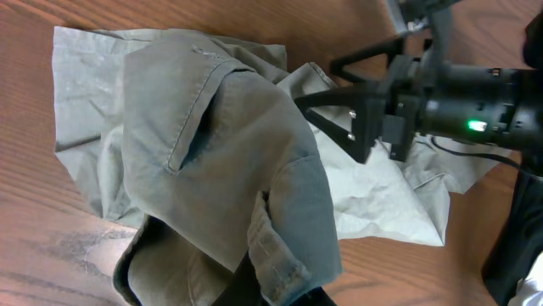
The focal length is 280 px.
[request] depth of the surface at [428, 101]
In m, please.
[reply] 0.194 metres, roughly.
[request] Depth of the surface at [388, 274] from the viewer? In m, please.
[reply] That's 0.388 metres.
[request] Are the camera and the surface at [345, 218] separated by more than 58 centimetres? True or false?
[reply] False
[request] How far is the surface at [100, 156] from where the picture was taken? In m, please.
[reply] It's 0.283 metres away.
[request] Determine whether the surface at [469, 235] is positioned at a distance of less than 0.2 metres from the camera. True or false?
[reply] False
